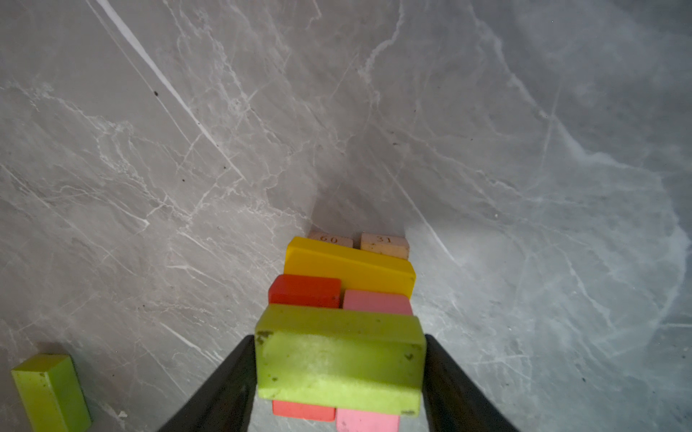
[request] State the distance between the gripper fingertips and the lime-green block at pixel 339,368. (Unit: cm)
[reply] The fingertips are 0.9 cm from the lime-green block at pixel 339,368.
